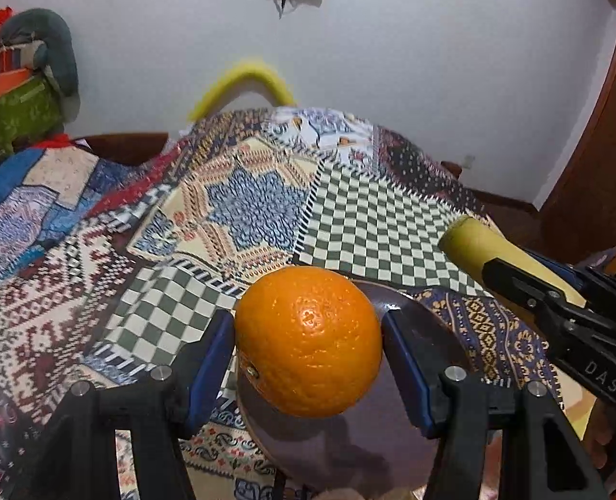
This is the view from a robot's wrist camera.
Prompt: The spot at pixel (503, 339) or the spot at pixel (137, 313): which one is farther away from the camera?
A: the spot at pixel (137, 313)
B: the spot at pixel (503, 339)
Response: B: the spot at pixel (503, 339)

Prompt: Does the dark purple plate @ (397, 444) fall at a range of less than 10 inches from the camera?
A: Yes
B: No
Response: A: Yes

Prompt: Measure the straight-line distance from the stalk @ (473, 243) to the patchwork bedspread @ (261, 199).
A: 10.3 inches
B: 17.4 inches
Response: A: 10.3 inches

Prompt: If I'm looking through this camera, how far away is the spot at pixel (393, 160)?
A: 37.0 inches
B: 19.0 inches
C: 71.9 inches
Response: B: 19.0 inches

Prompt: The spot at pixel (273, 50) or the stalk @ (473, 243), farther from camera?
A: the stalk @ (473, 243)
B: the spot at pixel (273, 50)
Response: B: the spot at pixel (273, 50)

